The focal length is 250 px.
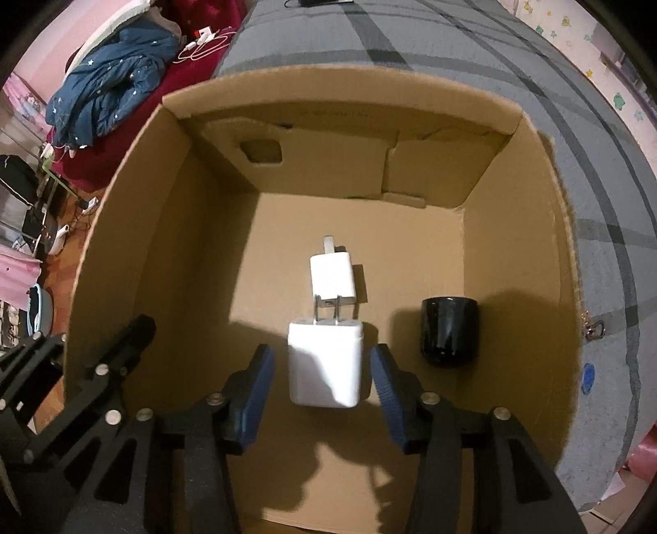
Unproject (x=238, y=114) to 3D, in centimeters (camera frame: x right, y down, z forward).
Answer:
(-5.1, -10.2, 12.0)

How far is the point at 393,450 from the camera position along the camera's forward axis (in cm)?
14.6

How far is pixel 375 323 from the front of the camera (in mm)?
170

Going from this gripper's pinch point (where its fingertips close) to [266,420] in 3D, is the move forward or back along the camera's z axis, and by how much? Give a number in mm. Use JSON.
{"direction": "forward", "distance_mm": 31}

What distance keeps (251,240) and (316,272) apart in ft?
0.233

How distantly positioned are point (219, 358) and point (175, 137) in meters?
0.160

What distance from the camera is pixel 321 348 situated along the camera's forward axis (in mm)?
142

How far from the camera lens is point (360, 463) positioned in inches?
5.77

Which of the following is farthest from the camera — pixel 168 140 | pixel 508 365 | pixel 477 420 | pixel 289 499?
pixel 289 499

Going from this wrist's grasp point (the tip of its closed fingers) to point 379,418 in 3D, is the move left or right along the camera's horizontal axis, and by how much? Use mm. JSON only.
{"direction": "right", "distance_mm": 37}

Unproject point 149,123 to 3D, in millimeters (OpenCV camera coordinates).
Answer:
(-105, -97, 100)

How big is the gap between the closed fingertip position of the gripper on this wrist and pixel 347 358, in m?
0.016

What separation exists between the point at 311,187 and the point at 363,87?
98 millimetres

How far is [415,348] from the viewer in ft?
0.534

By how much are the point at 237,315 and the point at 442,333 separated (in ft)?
0.461

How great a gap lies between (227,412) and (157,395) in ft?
0.361

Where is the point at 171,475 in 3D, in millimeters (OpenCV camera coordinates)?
(-50, 62, 53)

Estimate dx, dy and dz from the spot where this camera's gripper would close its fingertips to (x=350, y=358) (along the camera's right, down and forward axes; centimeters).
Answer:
(1.4, 0.5, 0.9)

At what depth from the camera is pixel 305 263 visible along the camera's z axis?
185 mm

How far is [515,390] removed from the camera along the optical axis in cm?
8.6

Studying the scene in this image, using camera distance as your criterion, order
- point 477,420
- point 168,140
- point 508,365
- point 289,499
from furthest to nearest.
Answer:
point 289,499 > point 168,140 > point 508,365 > point 477,420

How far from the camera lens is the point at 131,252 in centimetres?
10.8

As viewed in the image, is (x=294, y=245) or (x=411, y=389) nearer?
(x=411, y=389)

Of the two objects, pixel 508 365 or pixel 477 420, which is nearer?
pixel 477 420

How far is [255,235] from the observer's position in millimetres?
194

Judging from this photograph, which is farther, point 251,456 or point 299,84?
point 251,456

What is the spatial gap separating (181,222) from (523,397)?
222 mm
